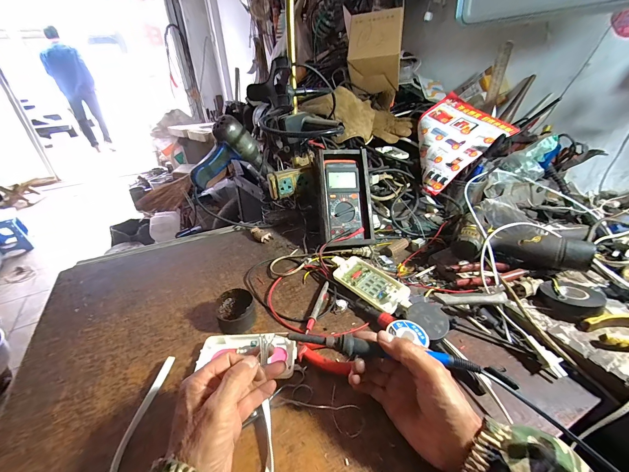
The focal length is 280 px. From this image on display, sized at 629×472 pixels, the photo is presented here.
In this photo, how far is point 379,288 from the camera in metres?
0.473

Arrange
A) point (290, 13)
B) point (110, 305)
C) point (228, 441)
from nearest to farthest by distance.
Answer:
point (228, 441)
point (110, 305)
point (290, 13)

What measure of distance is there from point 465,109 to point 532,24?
0.284 metres

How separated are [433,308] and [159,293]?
451 millimetres

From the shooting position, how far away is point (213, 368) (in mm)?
285

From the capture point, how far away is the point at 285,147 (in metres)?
0.631

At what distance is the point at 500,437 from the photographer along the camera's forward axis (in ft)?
0.819

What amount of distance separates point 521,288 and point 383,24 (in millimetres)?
785

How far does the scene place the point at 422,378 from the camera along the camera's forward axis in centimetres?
27.3

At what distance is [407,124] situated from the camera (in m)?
0.816

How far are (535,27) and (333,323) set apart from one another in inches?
37.69

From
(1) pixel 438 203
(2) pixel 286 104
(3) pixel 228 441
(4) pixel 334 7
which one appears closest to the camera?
(3) pixel 228 441

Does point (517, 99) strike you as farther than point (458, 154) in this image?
Yes

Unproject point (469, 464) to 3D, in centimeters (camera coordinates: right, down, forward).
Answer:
(13.4, 19.6, 24.3)

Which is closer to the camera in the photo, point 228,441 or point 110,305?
point 228,441

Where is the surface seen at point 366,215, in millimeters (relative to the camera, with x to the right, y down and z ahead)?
(109, -43, 597)

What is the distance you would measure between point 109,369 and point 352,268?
0.384 metres

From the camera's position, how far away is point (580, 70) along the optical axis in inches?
29.66

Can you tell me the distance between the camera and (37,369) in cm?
36.9

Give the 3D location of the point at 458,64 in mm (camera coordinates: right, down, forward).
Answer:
(546, -649, 1068)

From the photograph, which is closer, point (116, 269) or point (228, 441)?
point (228, 441)

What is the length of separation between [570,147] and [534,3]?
1.297 ft

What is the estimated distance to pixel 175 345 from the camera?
0.405 meters
